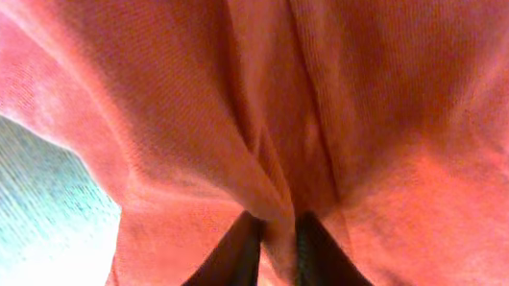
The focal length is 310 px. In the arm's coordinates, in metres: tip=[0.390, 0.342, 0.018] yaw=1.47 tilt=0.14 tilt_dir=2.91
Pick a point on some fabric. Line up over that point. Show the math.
Fabric: pixel (340, 80)
Spot straight below the gripper: (276, 226)
Gap right in the picture ~ 0.019 m
Gap up in the picture ~ 0.044 m
Picture right, in the arm's axes = (cos(yaw), sin(yaw)) = (cos(1.47), sin(1.47)) = (0.101, 0.995)
Picture up, in the arm's axes = (-sin(yaw), cos(yaw)) = (-0.995, 0.101)
Move = gap right * picture right + gap up * picture up = 0.019 * (0.101, 0.995) + 0.044 * (-0.995, 0.101) = (-0.042, 0.023) m
New position = tip + move = (0.390, 0.342) + (-0.042, 0.023) = (0.348, 0.365) m
Distance to move = sqrt((-0.042)**2 + 0.023**2) = 0.048 m
Lined up already (within 0.02 m)? 0.048 >= 0.02, so no
